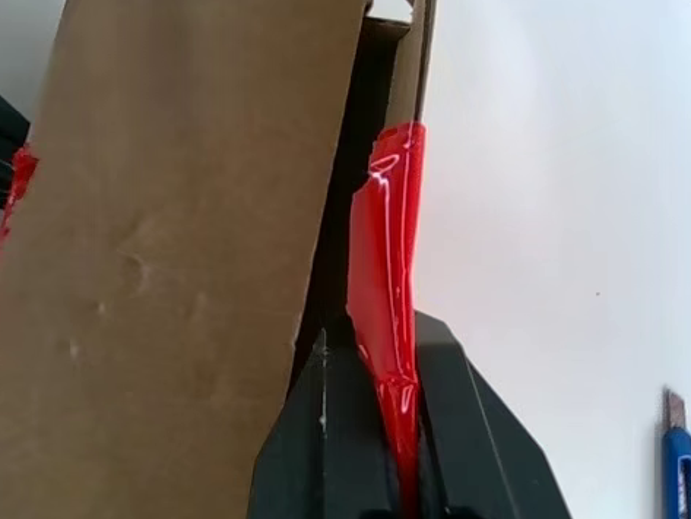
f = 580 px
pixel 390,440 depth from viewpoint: 0.061 m
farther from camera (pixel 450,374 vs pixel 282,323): pixel 282,323
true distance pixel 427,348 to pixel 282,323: 0.034 m
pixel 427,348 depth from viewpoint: 0.070 m
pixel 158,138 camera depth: 0.101 m
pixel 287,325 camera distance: 0.097 m
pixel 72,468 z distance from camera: 0.087 m
